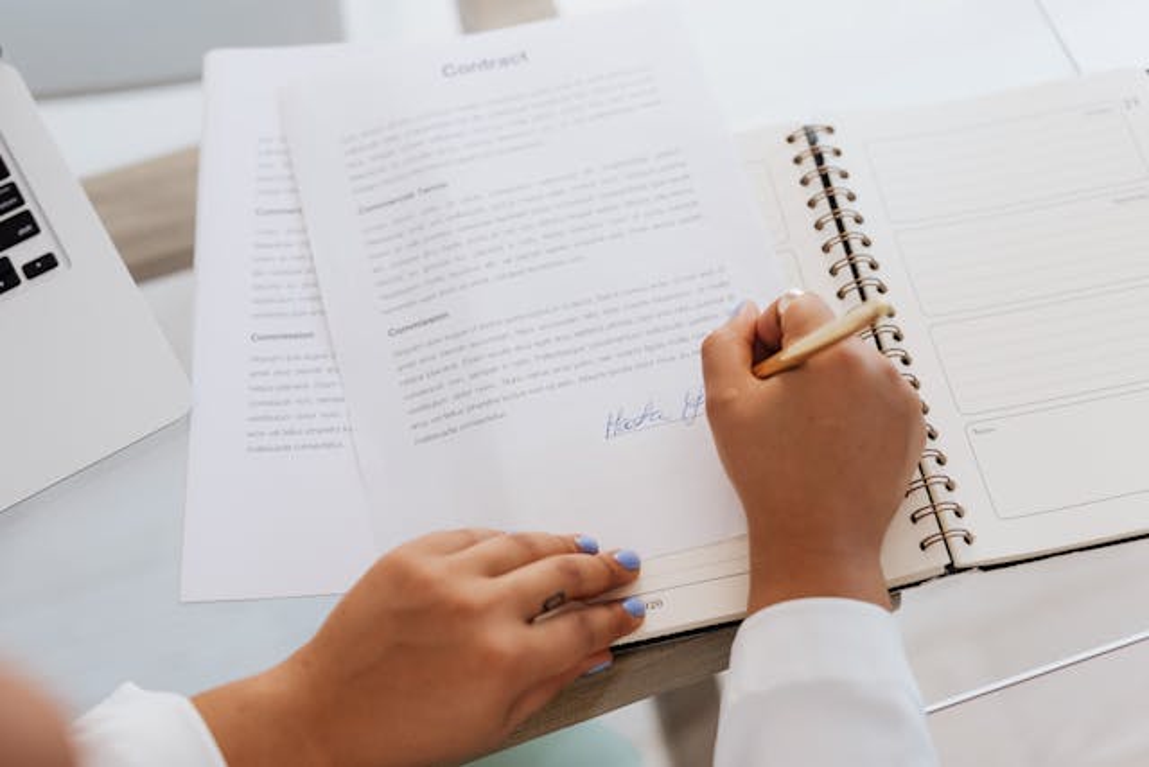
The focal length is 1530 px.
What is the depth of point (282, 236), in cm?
75.7
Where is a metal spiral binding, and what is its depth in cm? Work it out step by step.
Position in the image: (880, 333)
Edges: (805, 128), (952, 559)
Span in pixels = √((952 - 805)² + (559 - 128)²) = 455 px
Real span ≈ 21.5 cm
Distance = focal length · real span / span in pixels = 1530 · 21.5 / 455 = 72.3 cm
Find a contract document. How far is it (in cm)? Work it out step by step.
Position in the image: (530, 277)
Edges: (487, 35), (578, 530)
Span in pixels = √((578 - 487)² + (530 - 35)²) = 503 px
Real span ≈ 24.0 cm
Distance = focal length · real span / span in pixels = 1530 · 24.0 / 503 = 73.0 cm
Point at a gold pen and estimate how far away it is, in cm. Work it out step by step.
Position in the image: (824, 338)
Edges: (754, 374), (887, 304)
Span in pixels = √((887 - 754)² + (374 - 304)²) = 150 px
Real span ≈ 6.3 cm
Distance = focal length · real span / span in pixels = 1530 · 6.3 / 150 = 64.3 cm
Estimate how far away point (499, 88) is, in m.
0.768
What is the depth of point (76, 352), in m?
0.721
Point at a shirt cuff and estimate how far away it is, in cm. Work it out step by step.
Position in the image: (819, 647)
Edges: (733, 647), (903, 649)
Span in pixels = √((903 - 733)² + (649 - 647)²) = 170 px
Real span ≈ 7.3 cm
Distance = focal length · real span / span in pixels = 1530 · 7.3 / 170 = 65.7 cm
